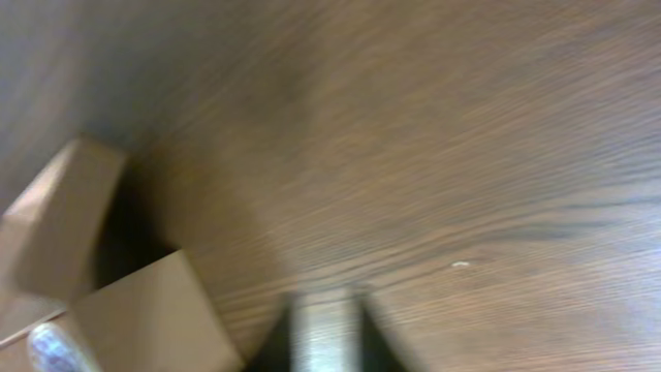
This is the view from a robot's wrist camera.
> Checking: how far is the spot at (461, 92) from my camera right now in centimetres? No need to be exact. Tell me briefly.
The camera is 18 centimetres from the spot at (461, 92).
> depth of the spot at (609, 341)
[centimetres] No need to be exact. Tell me briefly.
Around 18 centimetres.
> When you look at this photo, can you tell me which of the two, the spot at (234, 244) or the spot at (286, 343), is positioned farther away from the camera that took it? Tell me briefly.
Farther: the spot at (234, 244)
> Looking at this photo, what's the depth of the spot at (428, 338) in centimetres? No need to be exact. Tell me briefly.
I'd estimate 23 centimetres.
> Please report the distance between the lens and the spot at (616, 115). [centimetres] No need to be exact. Tell me briefly.
Looks like 16 centimetres.
> How much distance separates the camera from the spot at (130, 225) in centimetres? No need to be exact. Tell me briefly.
I'd estimate 34 centimetres.
> In three-dimensional space, how far apart are the spot at (130, 225) and the spot at (428, 338) in centimetres? No need to be exact. Tell me briefly.
Approximately 30 centimetres.
> Calculate the distance from the spot at (616, 115) to the spot at (286, 343). [centimetres] No need to be exact. Tell me briefly.
About 18 centimetres apart.
